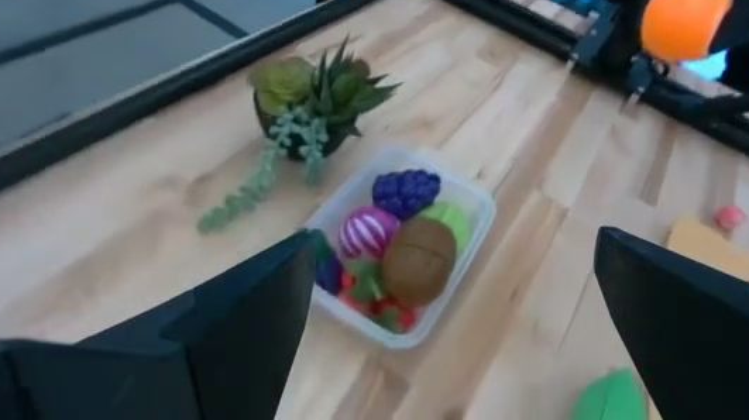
the orange toy fruit seen at (690, 4) depth (from camera): 0.28 metres
Vertical gripper aim correction toward the orange toy fruit seen at (690, 4) (wrist cam): up
the orange toy fruit seen at (690, 4) left/right of gripper: right
